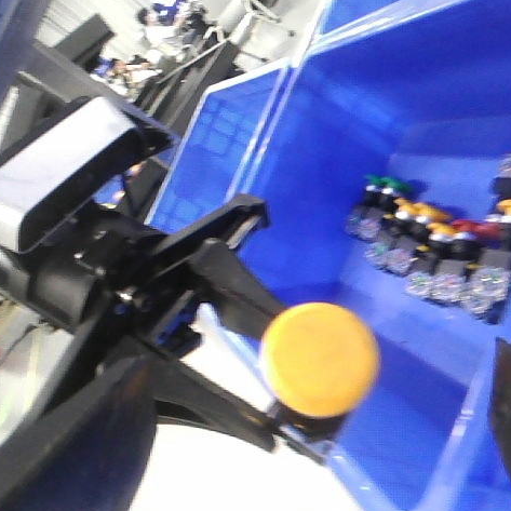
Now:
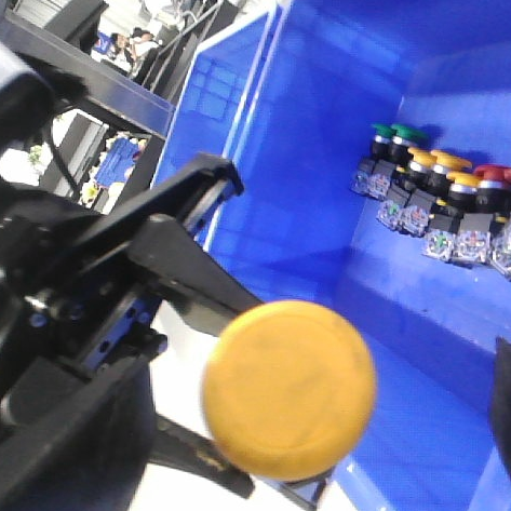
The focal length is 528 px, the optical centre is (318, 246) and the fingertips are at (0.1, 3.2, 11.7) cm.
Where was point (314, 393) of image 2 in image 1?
[337, 362]
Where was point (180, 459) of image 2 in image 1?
[228, 415]
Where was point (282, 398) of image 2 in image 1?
[317, 363]
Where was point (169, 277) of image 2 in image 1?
[219, 285]
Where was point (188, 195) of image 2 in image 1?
[228, 224]
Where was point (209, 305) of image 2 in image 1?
[246, 308]
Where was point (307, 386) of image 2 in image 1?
[333, 357]
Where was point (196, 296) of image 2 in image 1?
[238, 301]
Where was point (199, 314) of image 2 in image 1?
[234, 317]
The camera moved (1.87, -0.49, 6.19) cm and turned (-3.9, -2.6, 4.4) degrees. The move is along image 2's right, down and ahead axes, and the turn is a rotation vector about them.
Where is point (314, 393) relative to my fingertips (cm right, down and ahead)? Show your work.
Match in image 1: (337, 362)
Lens distortion: small
With the camera's turn undone = (337, 362) rotated by (3.9, 2.6, -4.4) degrees = (368, 322)
Disparity in y = 322 - 393 = -71 px
Pixels from centre = 322 - 246 = 76 px
Depth = (focal length * move down - pixels from centre * move ahead) / disparity = (528 * (-0.49) - 76 * 6.19) / (-71) = (-258.72 - 470.44) / (-71) = -729.16 / (-71) = 10.3 cm
Right of the camera = (x - centre x) * depth / focal length = (314 - 318) * 10.3 / 528 = -0.1 cm
Down from the camera = (y - centre y) * depth / focal length = (393 - 246) * 10.3 / 528 = 2.9 cm
Offset = (right, down, depth) - fingertips = (-0.1, 2.9, 10.3) - (0.1, 3.2, 11.7) = (-0.2, -0.3, -1.4) cm
Would closing now pinch that exact spot? yes
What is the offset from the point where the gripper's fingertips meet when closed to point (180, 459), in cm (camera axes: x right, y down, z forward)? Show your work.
Match in image 1: (228, 415)
Lens distortion: small
With the camera's turn undone = (228, 415) rotated by (3.9, 2.6, -4.4) degrees = (265, 381)
Disparity in x = 265 - 180 = 85 px
Pixels from centre = 265 - 318 = -53 px
Depth = (focal length * move right - pixels from centre * move ahead) / disparity = (528 * 1.87 - (-53) * 6.19) / 85 = (987.36 - (-328.07)) / 85 = 1315.43 / 85 = 15.5 cm
Right of the camera = (x - centre x) * depth / focal length = (180 - 318) * 15.5 / 528 = -4.1 cm
Down from the camera = (y - centre y) * depth / focal length = (459 - 246) * 15.5 / 528 = 6.3 cm
Offset = (right, down, depth) - fingertips = (-4.1, 6.3, 15.5) - (0.1, 3.2, 11.7) = (-4.2, 3.1, 3.8) cm
Would closing now pinch that exact spot? no
